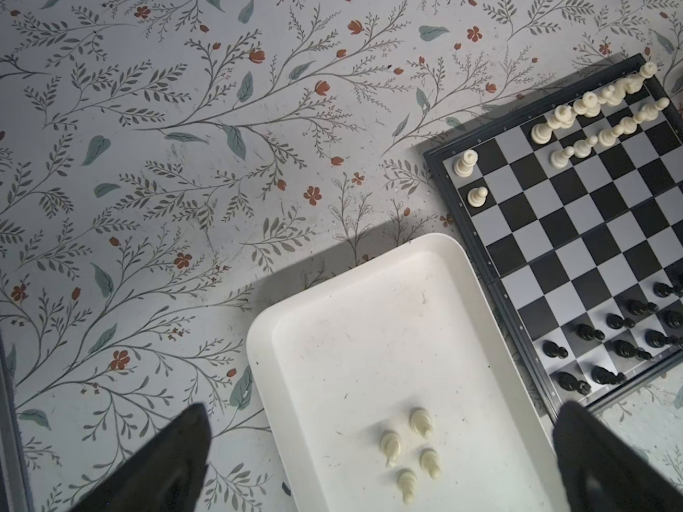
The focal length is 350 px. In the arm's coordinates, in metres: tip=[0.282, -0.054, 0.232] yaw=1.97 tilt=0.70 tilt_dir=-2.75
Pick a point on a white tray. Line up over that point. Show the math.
White tray: pixel (369, 332)
Spot straight below the gripper: (375, 348)
Gap right in the image ≈ -0.006 m
Gap up in the image ≈ 0.012 m
Image right, in the arm's axes = (cos(yaw), sin(yaw)) = (cos(1.97), sin(1.97)) = (-0.389, 0.921)
Image up, in the arm's axes = (-sin(yaw), cos(yaw)) = (-0.921, -0.389)
Move = gap right × image right + gap up × image up = -0.006 × (-0.389, 0.921) + 0.012 × (-0.921, -0.389) = (-0.009, -0.010) m
Goal = tip + move = (0.282, -0.054) + (-0.009, -0.010) = (0.273, -0.064) m
Distance to move = √((-0.009)² + (-0.010)²) = 0.013 m
Lined up already (within 0.02 m)? 0.013 < 0.02, so yes
